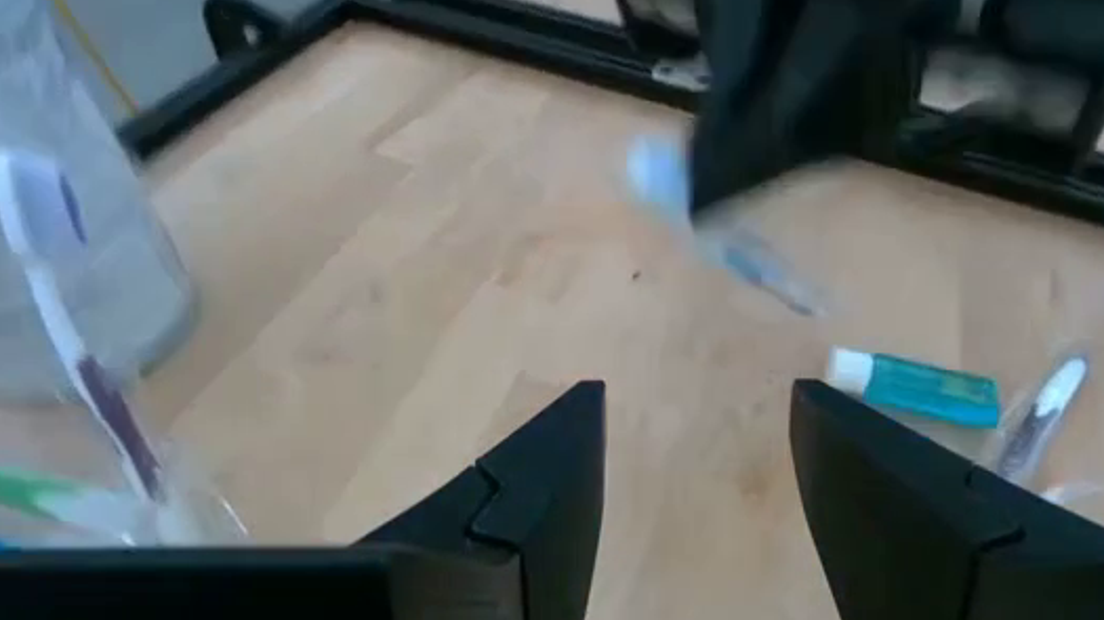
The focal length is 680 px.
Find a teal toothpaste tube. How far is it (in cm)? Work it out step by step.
Location: (894, 383)
Opposite edges: (829, 369), (1000, 407)
Size in the image = sqrt((1000 - 829)**2 + (407 - 369)**2) = 175 px
True size ~ 9.2 cm
Distance from the camera = focal length * true size / size in the image = 680 * 9.2 / 175 = 35.7 cm
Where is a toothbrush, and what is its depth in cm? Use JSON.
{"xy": [95, 509], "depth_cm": 24.5}
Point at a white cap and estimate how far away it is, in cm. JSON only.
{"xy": [848, 362], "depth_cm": 37.6}
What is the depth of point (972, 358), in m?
0.405
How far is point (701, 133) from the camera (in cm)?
22.1
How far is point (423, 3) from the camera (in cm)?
60.8
